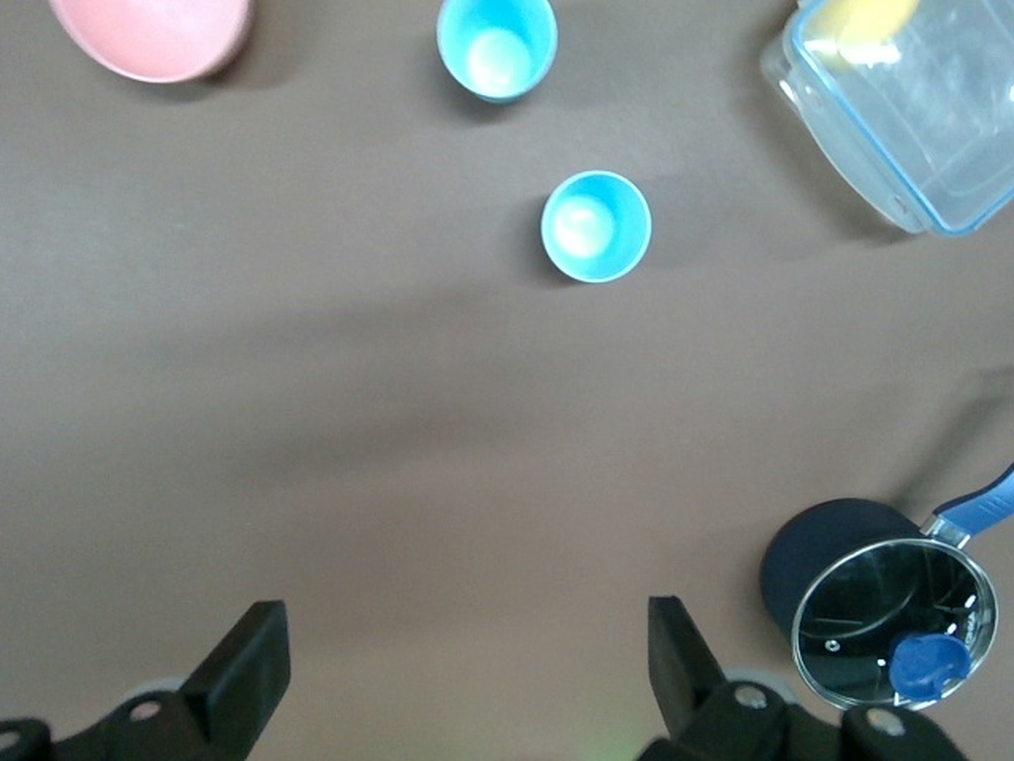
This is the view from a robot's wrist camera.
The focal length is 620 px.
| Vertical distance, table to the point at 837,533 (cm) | 4.8 |
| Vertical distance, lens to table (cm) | 52.5 |
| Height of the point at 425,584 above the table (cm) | 0.0 |
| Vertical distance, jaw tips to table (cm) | 38.1 |
